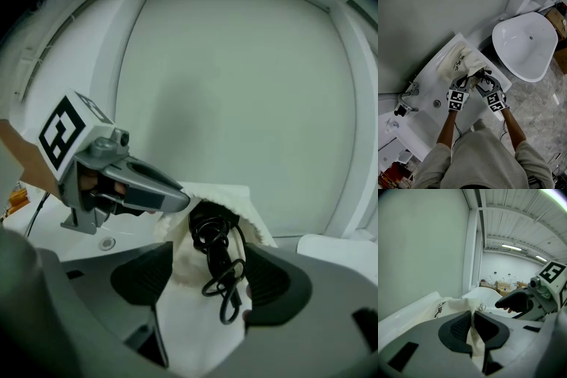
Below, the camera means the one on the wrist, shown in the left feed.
**Give me the range from the camera to the point at (282, 116). (in centimetres) Format: JSON**
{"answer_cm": 35.9}

**What's the distance from my viewpoint to the point at (238, 191), in centimetres? Format: JSON**
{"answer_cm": 40.3}

**I want the one farther from the camera, the point at (183, 130) or the point at (123, 195). Format: JSON**
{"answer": "point at (183, 130)"}

**How far does the point at (128, 183) lie from the point of view of this shot, in centimetres? Format: JSON**
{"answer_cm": 10.9}

**depth from camera for the point at (199, 125)
(in centimetres) Format: JSON**
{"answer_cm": 47.4}

**Estimate how far from the lens the point at (218, 129) is. (in centimetres) Format: JSON**
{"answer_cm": 46.1}

**How far apart, point to point, are the point at (123, 195) and the point at (183, 130), in centimetres? Format: JSON**
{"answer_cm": 47.9}

